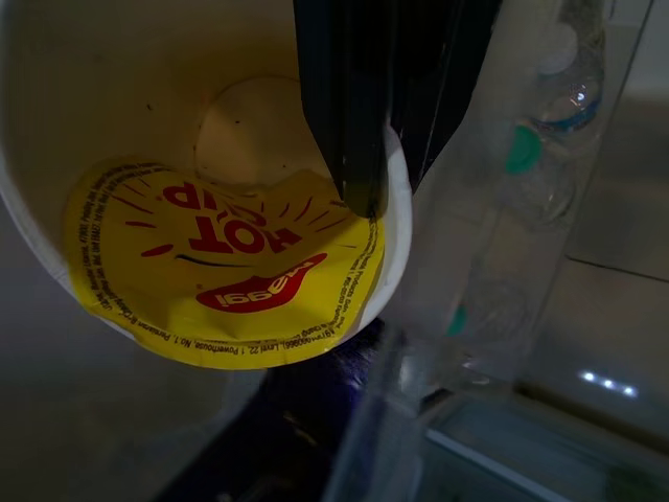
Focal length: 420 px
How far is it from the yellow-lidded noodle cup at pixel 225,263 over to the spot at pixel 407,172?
Measured in 3D, the distance from the yellow-lidded noodle cup at pixel 225,263 to the spot at pixel 407,172 is 7.0 cm.
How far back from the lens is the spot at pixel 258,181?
In camera coordinates, the spot at pixel 258,181 has a depth of 17.7 cm.
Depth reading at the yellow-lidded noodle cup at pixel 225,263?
The z-distance from the camera to the yellow-lidded noodle cup at pixel 225,263 is 12.4 cm.
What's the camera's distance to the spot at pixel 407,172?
The image puts the spot at pixel 407,172 at a depth of 7.4 cm.
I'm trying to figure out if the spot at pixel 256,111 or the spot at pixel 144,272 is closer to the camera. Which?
Measured from the camera, the closer of the spot at pixel 256,111 and the spot at pixel 144,272 is the spot at pixel 144,272.
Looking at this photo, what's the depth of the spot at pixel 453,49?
Along the camera's viewing axis, the spot at pixel 453,49 is 6.1 cm out.
